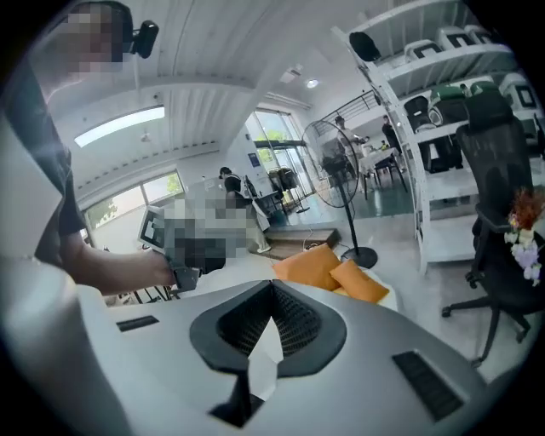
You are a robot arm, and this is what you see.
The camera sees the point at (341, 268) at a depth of 80 centimetres.
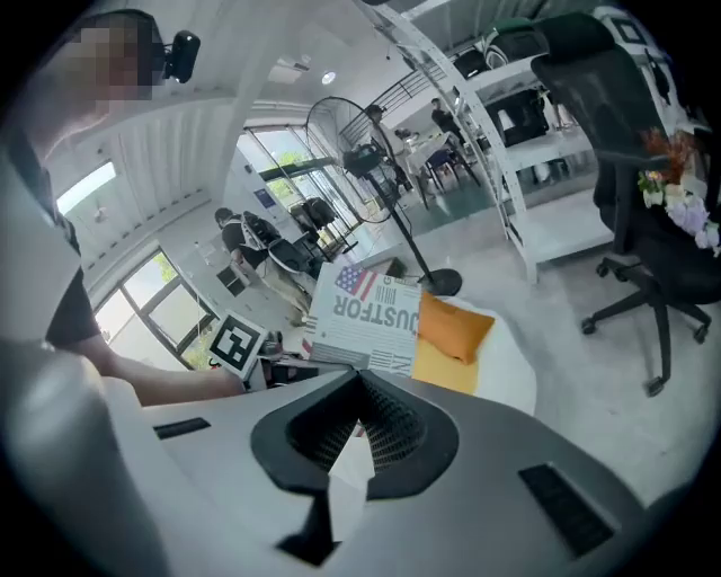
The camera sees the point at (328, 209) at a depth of 373 centimetres.
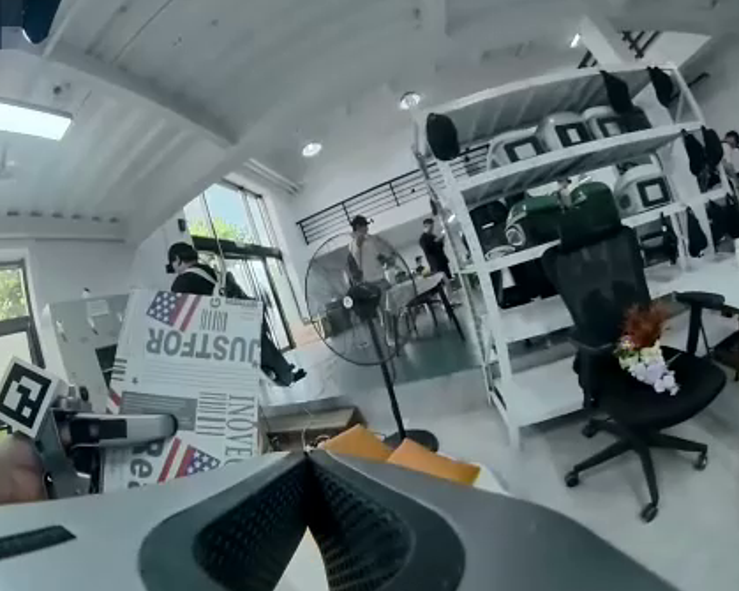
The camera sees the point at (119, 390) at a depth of 19 centimetres.
